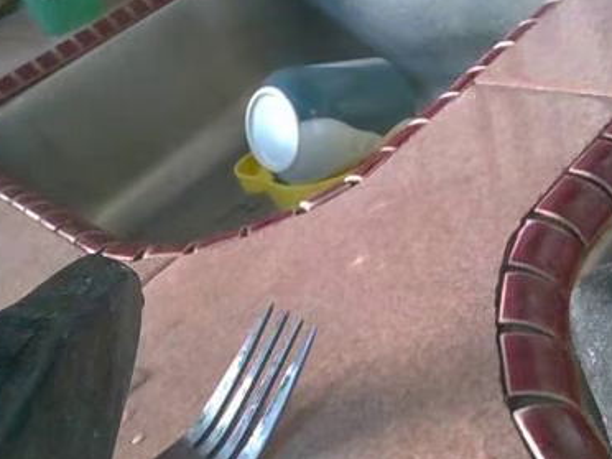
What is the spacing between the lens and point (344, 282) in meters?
0.189

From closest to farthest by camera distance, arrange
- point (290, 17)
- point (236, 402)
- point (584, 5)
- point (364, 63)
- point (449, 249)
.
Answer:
point (236, 402)
point (449, 249)
point (584, 5)
point (364, 63)
point (290, 17)

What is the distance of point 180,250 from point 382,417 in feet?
0.375

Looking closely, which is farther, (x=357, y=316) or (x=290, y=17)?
(x=290, y=17)

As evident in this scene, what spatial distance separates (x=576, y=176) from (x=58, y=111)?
465mm

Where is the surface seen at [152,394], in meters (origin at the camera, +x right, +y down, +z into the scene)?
(-0.042, 0.045, 0.181)

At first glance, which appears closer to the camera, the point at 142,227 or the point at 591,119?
the point at 591,119

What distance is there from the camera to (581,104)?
21.8 centimetres

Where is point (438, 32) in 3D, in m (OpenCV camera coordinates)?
(0.100, -0.148, 0.500)

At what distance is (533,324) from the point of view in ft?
0.515

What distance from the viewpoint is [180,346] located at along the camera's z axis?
19.3cm

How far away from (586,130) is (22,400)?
0.187 meters

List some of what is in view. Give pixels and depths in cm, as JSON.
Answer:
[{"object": "fork", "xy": [213, 440], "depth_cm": 15.6}]

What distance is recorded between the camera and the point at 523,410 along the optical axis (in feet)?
0.449

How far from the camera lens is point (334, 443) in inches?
5.75

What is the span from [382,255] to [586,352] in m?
0.100

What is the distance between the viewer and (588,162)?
0.637 ft

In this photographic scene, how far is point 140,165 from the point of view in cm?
60.2
